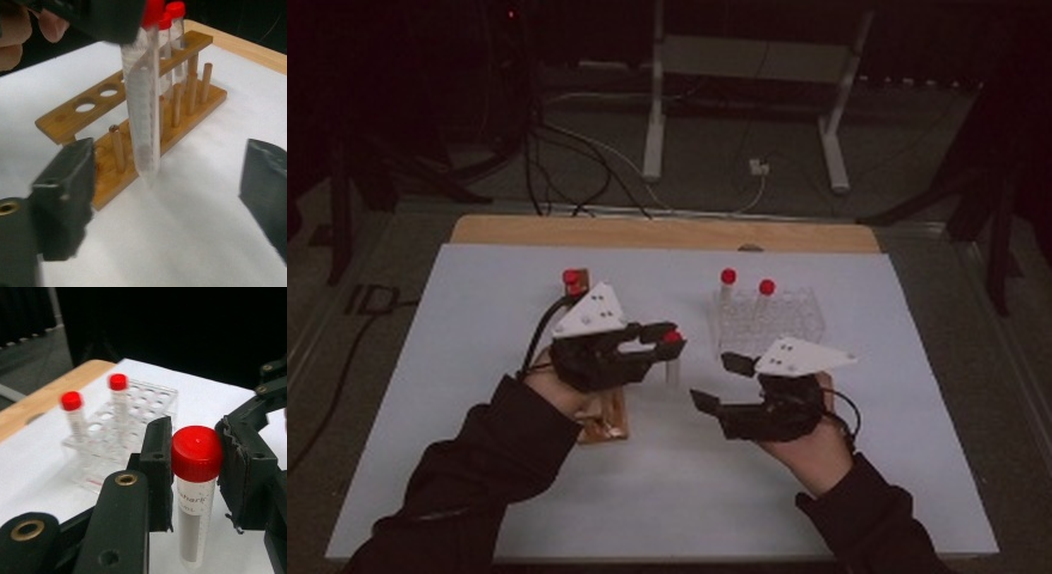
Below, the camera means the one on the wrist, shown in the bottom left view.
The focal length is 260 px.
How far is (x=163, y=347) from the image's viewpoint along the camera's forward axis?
1232 mm

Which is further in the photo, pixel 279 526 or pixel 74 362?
pixel 74 362

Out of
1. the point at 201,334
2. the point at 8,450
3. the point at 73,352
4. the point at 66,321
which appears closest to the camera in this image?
the point at 8,450

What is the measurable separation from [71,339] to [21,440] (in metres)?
1.205

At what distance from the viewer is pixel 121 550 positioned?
1.93 inches

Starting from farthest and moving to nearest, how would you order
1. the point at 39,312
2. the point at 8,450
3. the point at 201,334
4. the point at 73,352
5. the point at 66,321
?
the point at 39,312
the point at 73,352
the point at 66,321
the point at 201,334
the point at 8,450

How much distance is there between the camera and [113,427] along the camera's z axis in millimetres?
317

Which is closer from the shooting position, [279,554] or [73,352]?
[279,554]

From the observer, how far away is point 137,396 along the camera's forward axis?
0.368 metres

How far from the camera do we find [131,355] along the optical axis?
1.445 m

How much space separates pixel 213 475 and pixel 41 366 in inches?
82.25

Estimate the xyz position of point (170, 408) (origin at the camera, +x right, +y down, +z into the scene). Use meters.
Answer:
(0.041, -0.033, 0.383)

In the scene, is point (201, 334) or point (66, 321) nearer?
point (201, 334)

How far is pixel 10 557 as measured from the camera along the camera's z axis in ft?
0.169

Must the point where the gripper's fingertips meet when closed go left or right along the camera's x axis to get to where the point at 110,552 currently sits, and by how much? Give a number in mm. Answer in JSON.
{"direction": "left", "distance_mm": 28}

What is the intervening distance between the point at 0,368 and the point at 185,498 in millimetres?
2179

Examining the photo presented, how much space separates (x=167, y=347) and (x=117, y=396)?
0.991 meters

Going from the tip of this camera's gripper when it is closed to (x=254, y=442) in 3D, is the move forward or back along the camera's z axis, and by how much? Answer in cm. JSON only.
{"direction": "back", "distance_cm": 3.5}

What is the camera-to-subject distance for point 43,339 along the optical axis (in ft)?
7.832

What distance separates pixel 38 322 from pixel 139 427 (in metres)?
2.446

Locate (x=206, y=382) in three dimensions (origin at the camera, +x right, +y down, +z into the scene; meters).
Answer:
(0.130, -0.100, 0.526)

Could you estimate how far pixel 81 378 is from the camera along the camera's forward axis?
592 mm

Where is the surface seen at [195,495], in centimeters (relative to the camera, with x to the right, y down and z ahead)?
(1.9, 2.4, 9.3)

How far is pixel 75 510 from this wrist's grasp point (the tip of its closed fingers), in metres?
0.240

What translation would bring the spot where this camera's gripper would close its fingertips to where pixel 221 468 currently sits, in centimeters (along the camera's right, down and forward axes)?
(0.5, 0.5, -2.3)

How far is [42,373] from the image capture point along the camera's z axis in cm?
188.5

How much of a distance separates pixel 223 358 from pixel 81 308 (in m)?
0.801
